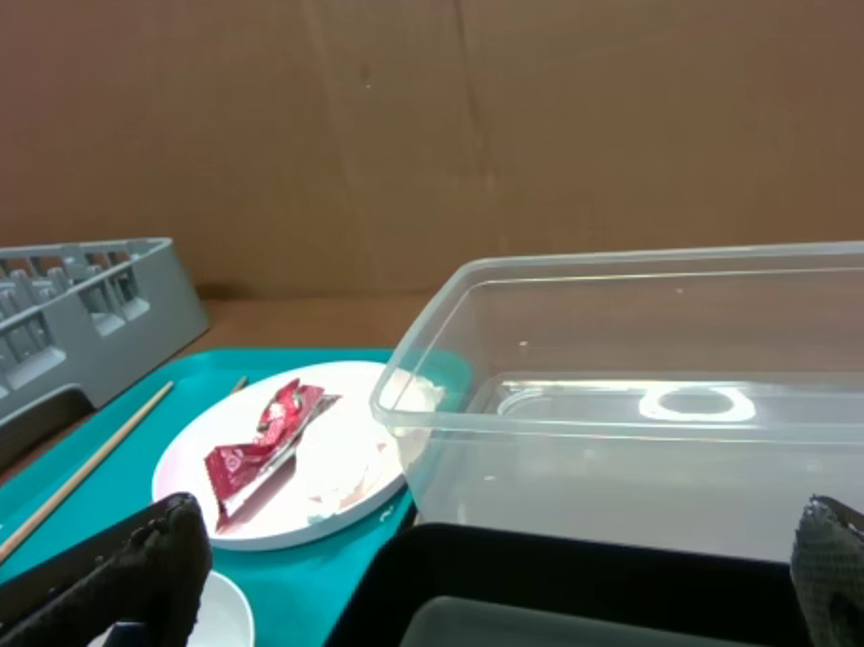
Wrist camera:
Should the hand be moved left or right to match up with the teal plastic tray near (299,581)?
left

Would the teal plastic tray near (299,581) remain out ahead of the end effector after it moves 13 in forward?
No

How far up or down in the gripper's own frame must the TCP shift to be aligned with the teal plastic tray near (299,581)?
7.9 in down

